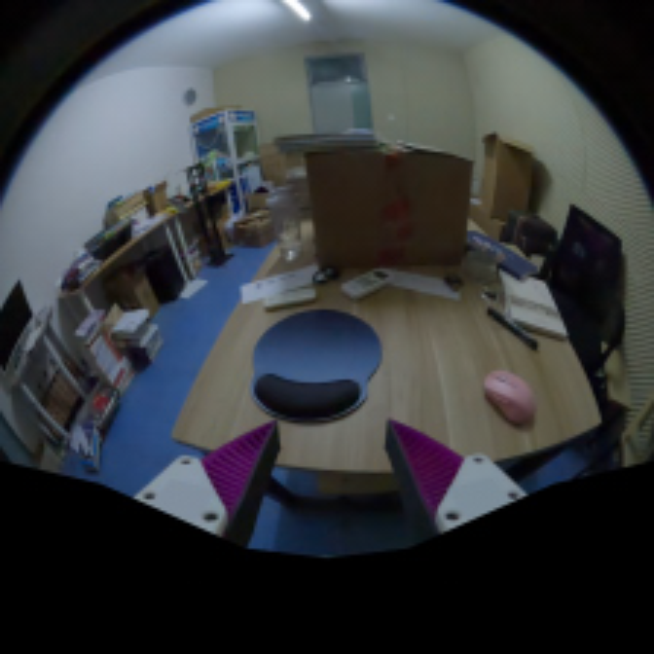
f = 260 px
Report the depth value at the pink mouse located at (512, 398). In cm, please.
approx. 29.6 cm
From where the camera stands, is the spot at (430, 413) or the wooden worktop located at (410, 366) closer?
the spot at (430, 413)
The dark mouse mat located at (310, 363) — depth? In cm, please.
approx. 43.2 cm
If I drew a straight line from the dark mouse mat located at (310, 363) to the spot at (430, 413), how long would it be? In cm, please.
approx. 21.2 cm
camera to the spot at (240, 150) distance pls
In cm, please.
approx. 281.6 cm
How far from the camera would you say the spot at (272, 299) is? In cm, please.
approx. 57.9 cm
